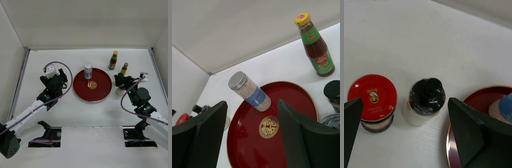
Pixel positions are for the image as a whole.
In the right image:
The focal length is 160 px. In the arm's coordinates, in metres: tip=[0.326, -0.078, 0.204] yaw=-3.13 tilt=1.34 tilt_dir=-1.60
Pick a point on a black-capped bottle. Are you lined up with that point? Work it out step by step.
Black-capped bottle: at (425, 99)
Spot straight below the gripper: (392, 134)
Error right in the image ≈ 0.042 m
Error up in the image ≈ 0.034 m
Image right, in the arm's axes = (cos(yaw), sin(yaw)) = (cos(-3.13), sin(-3.13)) = (-1.000, -0.012)
Image up, in the arm's axes = (-sin(yaw), cos(yaw)) = (0.012, -1.000)
Move = error right · image right + error up · image up = 0.042 · (-1.000, -0.012) + 0.034 · (0.012, -1.000) = (-0.042, -0.035) m
New position = tip + move = (0.326, -0.078) + (-0.042, -0.035) = (0.284, -0.113) m
Length of the move = √((-0.042)² + (-0.035)²) = 0.055 m
Lined up (within 0.02 m)? 0.055 ≥ 0.02, so no
